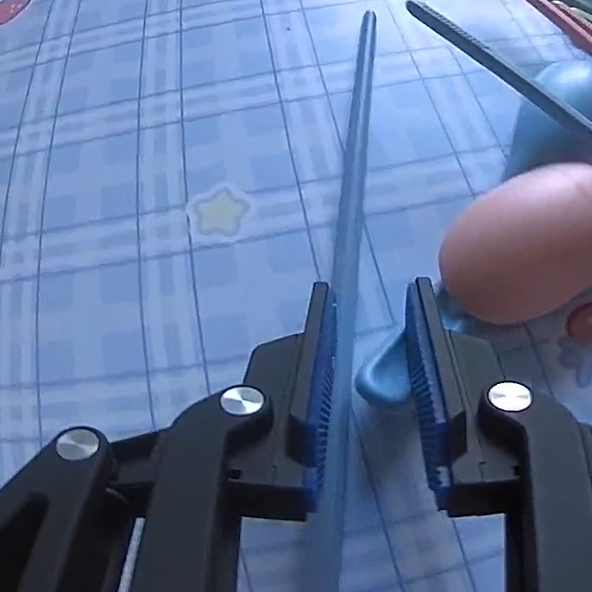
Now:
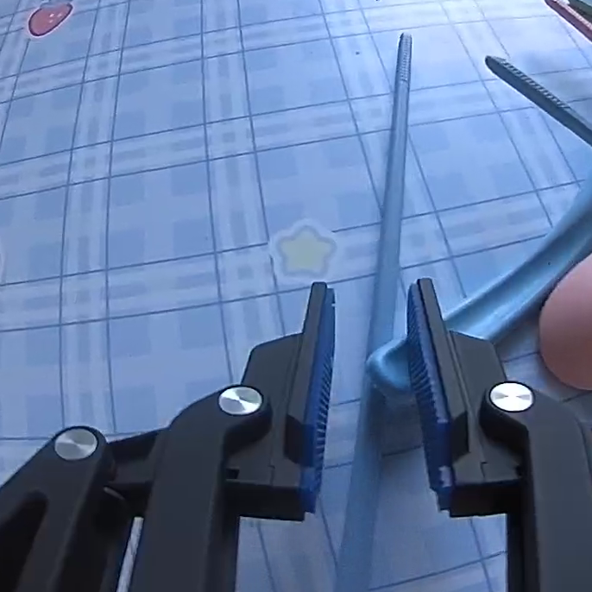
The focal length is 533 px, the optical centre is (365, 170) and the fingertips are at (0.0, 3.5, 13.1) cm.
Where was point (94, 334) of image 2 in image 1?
[26, 291]
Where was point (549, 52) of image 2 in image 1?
[483, 23]
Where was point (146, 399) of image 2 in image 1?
[66, 351]
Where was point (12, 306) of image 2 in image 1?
out of view
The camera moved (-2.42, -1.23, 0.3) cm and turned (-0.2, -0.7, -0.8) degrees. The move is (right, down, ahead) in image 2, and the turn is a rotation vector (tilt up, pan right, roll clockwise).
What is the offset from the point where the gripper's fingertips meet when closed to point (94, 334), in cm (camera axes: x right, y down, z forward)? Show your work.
Match in image 1: (26, 291)
Lens distortion: too large to triangulate
Estimated depth ≈ 13.4 cm
Right of the camera ≈ -7.8 cm
Down from the camera ≈ 4.7 cm
Offset = (right, down, depth) - fingertips = (-7.8, 4.7, 13.4) - (0.0, 3.5, 13.1) = (-7.8, 1.2, 0.3) cm
If I closed now, would that point be between the fingertips? no
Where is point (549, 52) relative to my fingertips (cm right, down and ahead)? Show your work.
Match in image 1: (483, 23)
Lens distortion: too large to triangulate
Estimated depth ≈ 20.9 cm
Right of the camera ≈ 7.6 cm
Down from the camera ≈ -4.9 cm
Offset = (right, down, depth) - fingertips = (7.6, -4.9, 20.9) - (0.0, 3.5, 13.1) = (7.6, -8.4, 7.8) cm
If I closed now, would that point be between the fingertips? no
